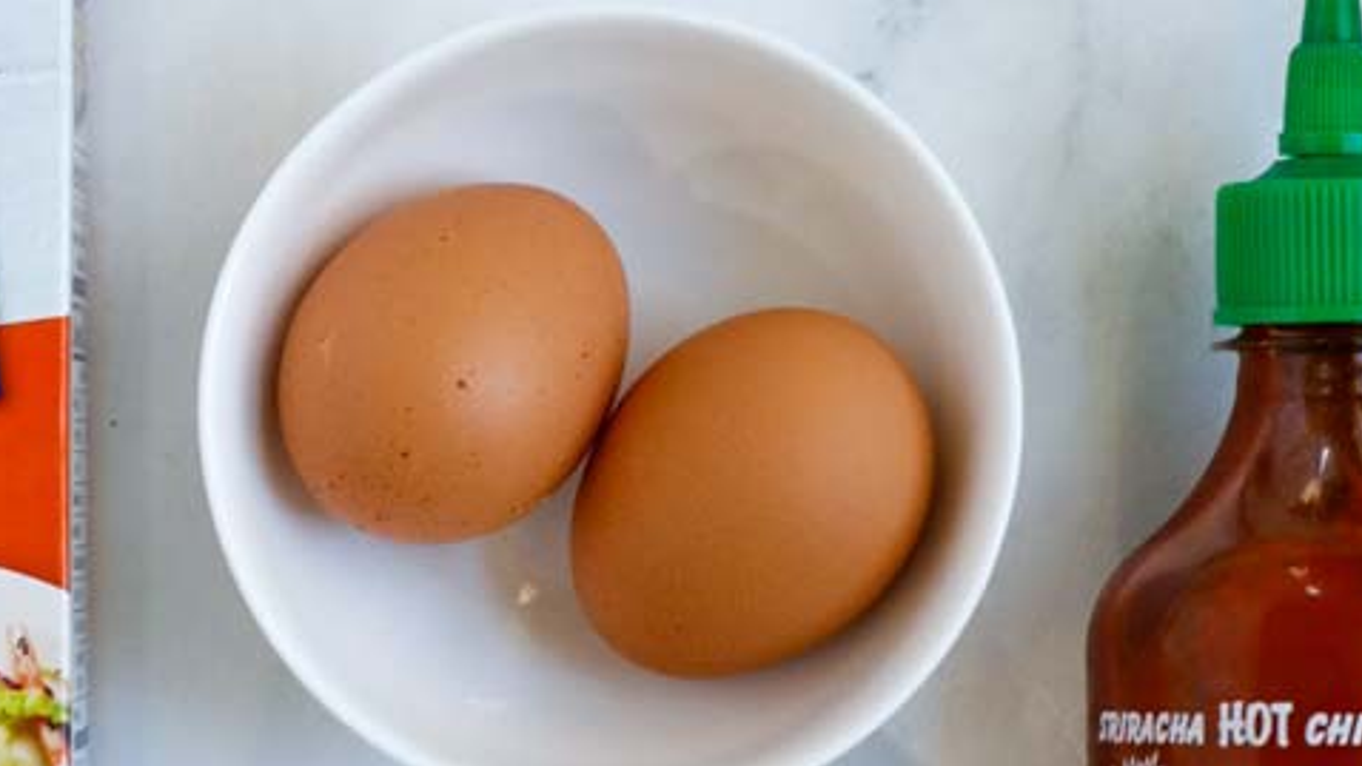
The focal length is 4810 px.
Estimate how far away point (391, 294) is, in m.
0.63
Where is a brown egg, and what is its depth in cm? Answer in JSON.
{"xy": [750, 494], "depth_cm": 61.8}
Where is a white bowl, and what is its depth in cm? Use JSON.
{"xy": [693, 254], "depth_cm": 67.4}
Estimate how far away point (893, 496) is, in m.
0.62
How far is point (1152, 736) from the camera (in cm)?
63.8
